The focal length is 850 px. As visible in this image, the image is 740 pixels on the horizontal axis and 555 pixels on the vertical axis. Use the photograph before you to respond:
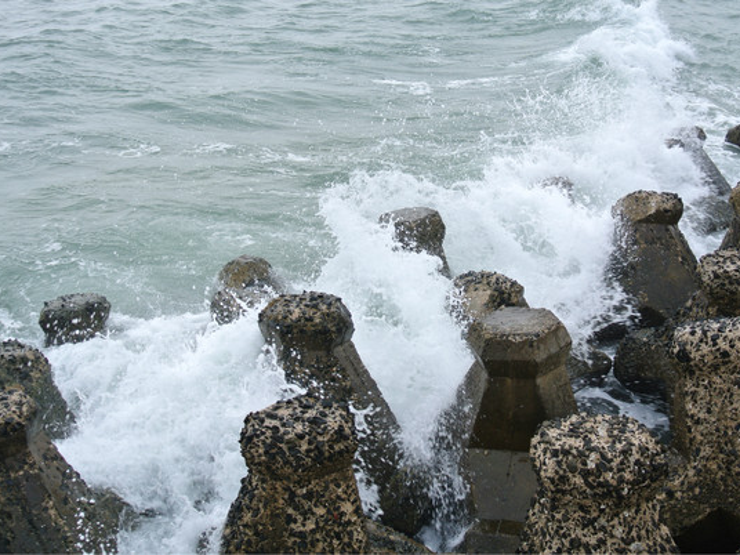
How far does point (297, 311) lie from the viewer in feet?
11.8

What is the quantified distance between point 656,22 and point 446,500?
2012 cm

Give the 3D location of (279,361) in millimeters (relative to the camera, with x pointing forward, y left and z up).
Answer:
(3718, 395, -365)

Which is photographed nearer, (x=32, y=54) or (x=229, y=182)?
(x=229, y=182)

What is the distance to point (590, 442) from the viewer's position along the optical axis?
236 cm

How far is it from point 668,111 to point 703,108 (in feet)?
5.60

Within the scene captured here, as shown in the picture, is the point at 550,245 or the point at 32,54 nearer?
the point at 550,245

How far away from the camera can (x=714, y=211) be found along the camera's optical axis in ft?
27.4

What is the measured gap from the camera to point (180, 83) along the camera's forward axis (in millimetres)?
14462

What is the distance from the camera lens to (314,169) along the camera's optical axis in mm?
10384

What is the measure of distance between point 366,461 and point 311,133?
8.64 m

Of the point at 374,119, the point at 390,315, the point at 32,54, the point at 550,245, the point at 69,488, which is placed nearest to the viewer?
the point at 69,488

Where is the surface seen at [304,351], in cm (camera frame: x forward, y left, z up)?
(362, 28, -31)

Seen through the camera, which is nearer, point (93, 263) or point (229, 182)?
point (93, 263)

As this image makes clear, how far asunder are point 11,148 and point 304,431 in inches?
397

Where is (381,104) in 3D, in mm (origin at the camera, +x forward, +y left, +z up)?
(13335, -185, 2725)

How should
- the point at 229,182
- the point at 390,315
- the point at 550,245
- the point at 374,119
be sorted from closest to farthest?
the point at 390,315
the point at 550,245
the point at 229,182
the point at 374,119

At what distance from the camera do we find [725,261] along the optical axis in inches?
155

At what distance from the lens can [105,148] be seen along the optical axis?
1122 centimetres

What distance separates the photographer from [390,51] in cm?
1731

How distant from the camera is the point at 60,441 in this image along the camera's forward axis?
4008 millimetres

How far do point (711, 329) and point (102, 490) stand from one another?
2541 mm

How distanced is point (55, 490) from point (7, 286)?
5.05 m
